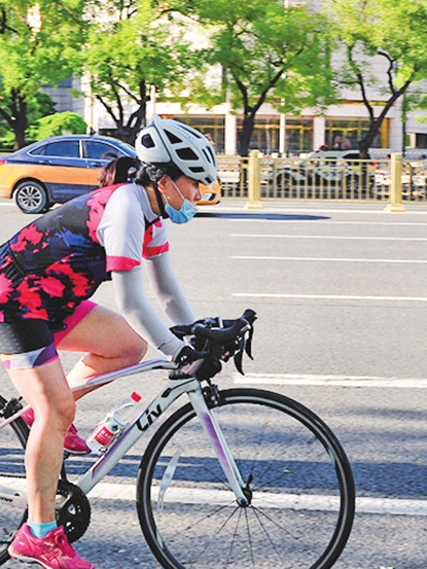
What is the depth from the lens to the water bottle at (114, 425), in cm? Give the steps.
Edges: (140, 395), (91, 446)
Actual size across the view ≈ 25.1 cm
Size in the image = sqrt((140 - 91)^2 + (446 - 395)^2) = 71 px
Focal length ≈ 1050 px
Distance = focal length * actual size / size in the image = 1050 * 25.1 / 71 = 371.2 cm
